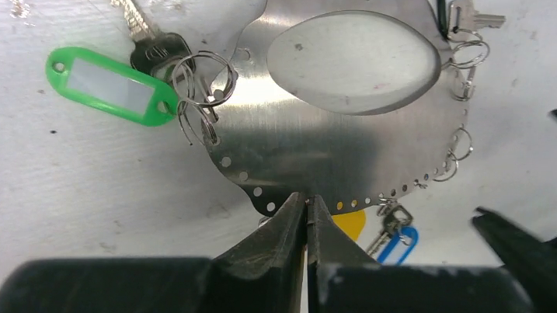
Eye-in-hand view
Give me the depth of the yellow tag @ <351, 221>. (Unit: inches) 8.3
To grasp the green-tagged key @ <91, 79>, what opening width is needed, in inches? 0.8
